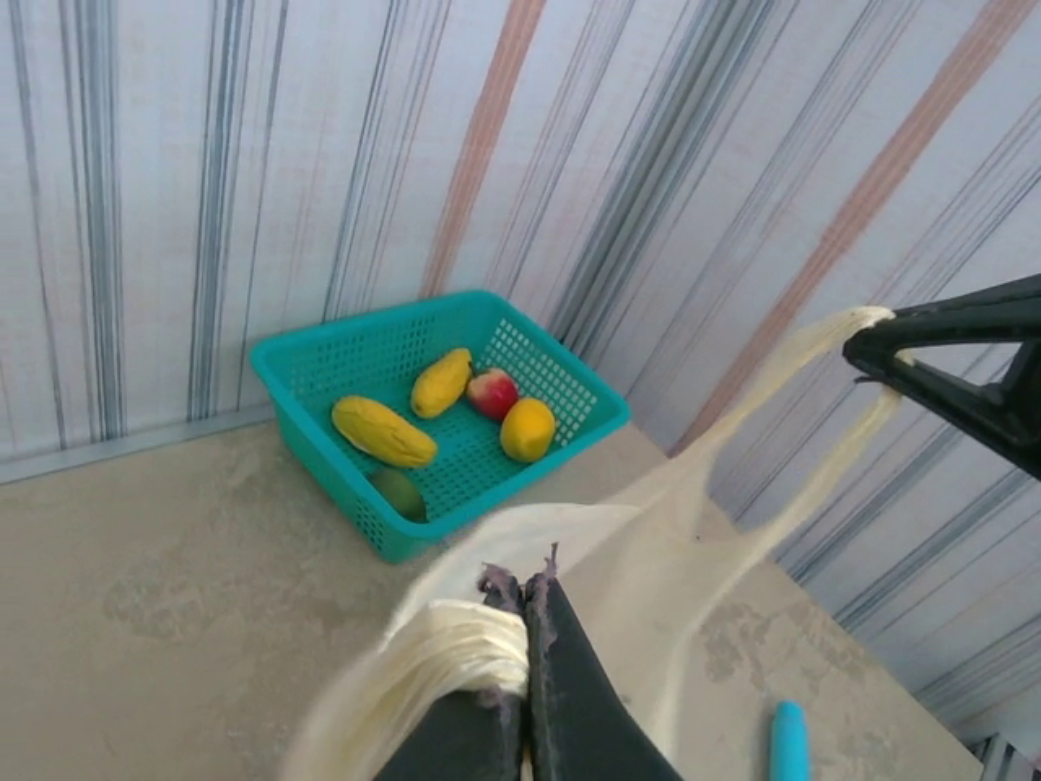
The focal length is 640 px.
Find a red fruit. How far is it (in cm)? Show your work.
Pixel: (493, 394)
Endpoints: (476, 376), (510, 409)
Apparent size = √((510 - 476)² + (409 - 376)²) = 47 px
Actual size ≈ 5.8 cm
Depth = focal length · actual size / apparent size = 640 · 5.8 / 47 = 79.0 cm
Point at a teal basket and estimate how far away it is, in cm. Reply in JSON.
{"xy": [374, 353], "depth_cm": 72.0}
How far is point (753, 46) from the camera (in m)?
0.75
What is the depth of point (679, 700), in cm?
59.2
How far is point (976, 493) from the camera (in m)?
0.68
